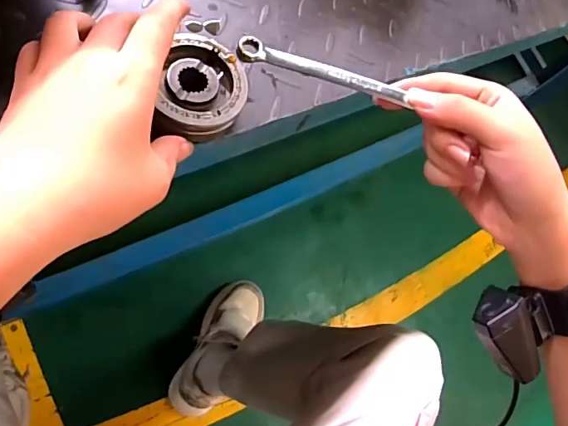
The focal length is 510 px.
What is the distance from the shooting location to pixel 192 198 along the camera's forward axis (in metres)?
0.888

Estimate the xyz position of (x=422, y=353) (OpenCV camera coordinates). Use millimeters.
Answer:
(166, 155, 556)

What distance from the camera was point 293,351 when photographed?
0.667m

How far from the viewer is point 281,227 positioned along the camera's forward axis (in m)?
1.133

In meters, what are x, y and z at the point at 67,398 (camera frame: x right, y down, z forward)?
(-0.375, 0.343, 0.823)

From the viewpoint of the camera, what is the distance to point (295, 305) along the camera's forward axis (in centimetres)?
107.7

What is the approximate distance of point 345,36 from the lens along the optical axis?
15.76 inches

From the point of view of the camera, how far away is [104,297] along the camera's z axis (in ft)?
2.942

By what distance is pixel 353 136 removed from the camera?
4.184 ft

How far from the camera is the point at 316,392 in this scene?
59.3 centimetres

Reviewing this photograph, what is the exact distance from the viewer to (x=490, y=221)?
30.4 cm
